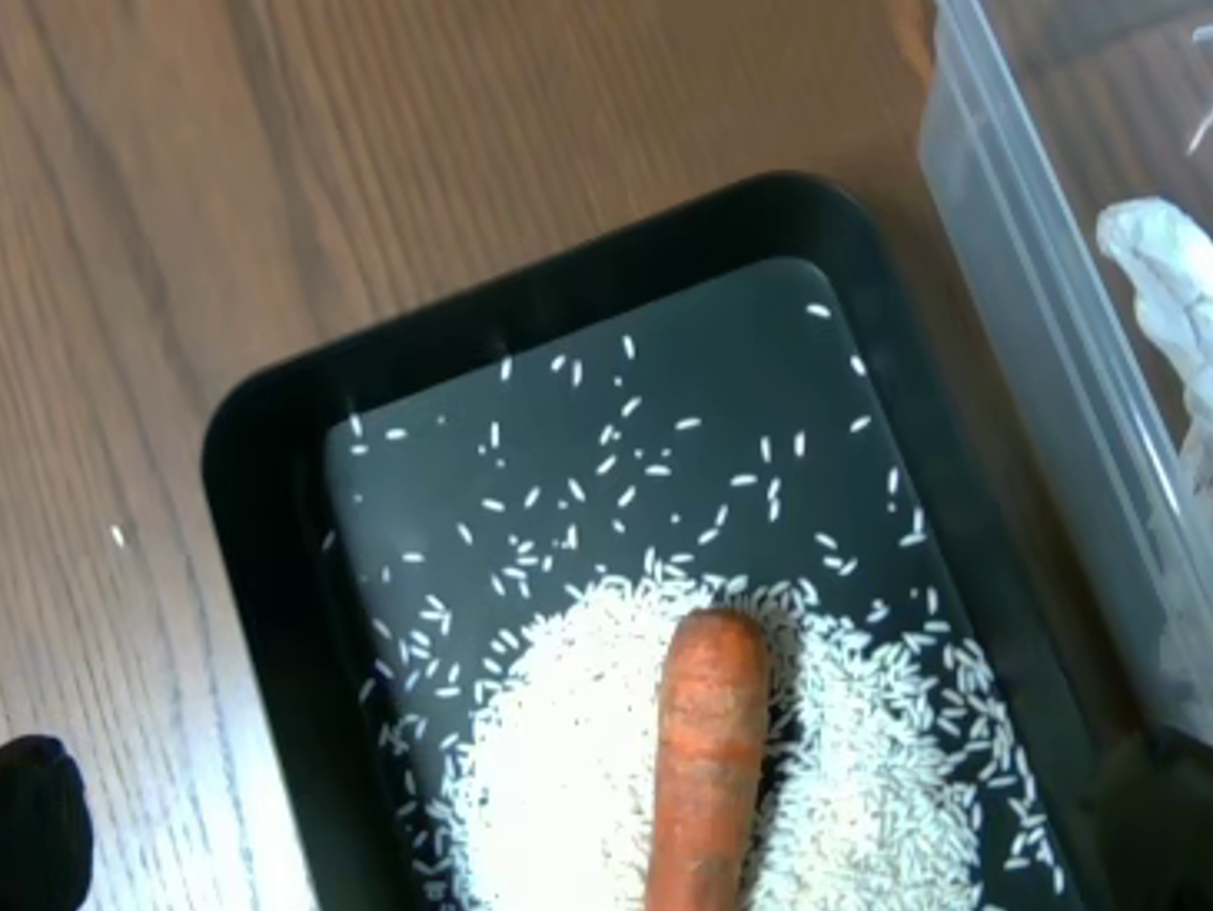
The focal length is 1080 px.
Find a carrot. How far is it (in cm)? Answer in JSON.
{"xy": [712, 703], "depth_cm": 26.6}
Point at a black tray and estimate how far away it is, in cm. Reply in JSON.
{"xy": [343, 497], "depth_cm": 31.8}
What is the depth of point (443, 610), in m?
0.309
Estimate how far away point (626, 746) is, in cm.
29.4
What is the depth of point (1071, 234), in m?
0.204
